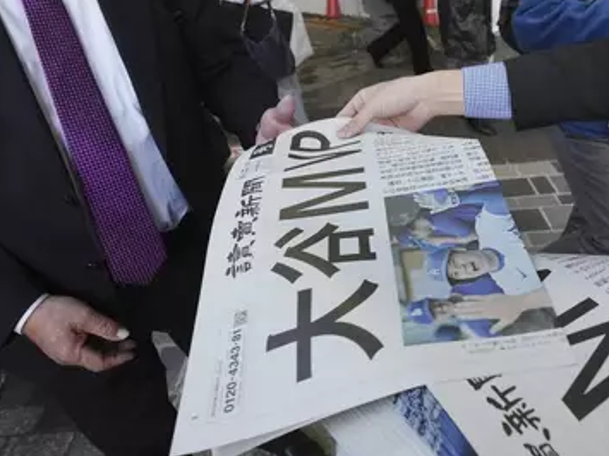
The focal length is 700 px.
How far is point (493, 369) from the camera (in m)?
0.658
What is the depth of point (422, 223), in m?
0.784
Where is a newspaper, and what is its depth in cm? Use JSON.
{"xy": [355, 285], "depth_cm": 73.0}
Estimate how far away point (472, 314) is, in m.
0.694
